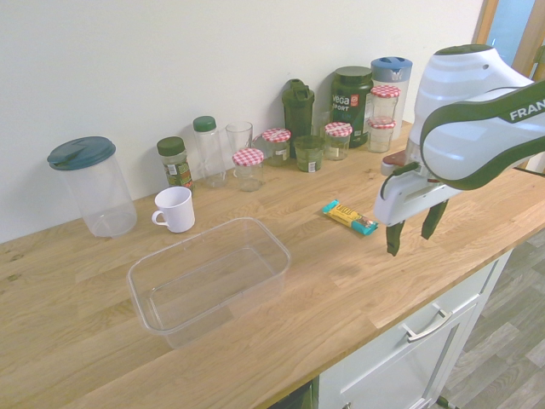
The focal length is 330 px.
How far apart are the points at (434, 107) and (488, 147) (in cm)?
13.8
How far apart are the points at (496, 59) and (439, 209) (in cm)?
27.3
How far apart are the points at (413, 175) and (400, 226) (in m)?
0.096
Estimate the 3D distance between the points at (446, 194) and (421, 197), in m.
0.071
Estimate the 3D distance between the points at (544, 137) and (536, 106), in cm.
3.0
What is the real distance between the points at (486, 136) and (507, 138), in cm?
1.7
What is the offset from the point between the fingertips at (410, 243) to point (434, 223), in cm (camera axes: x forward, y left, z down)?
-1.7, -3.8, -3.9
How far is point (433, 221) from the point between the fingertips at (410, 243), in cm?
5.9
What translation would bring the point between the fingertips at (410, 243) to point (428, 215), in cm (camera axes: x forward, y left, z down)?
-1.0, -3.0, -5.5
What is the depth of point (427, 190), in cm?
54.5
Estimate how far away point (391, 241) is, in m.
0.612
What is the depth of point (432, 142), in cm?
38.3
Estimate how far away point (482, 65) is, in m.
0.411
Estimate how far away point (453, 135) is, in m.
0.359
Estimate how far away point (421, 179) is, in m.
0.518
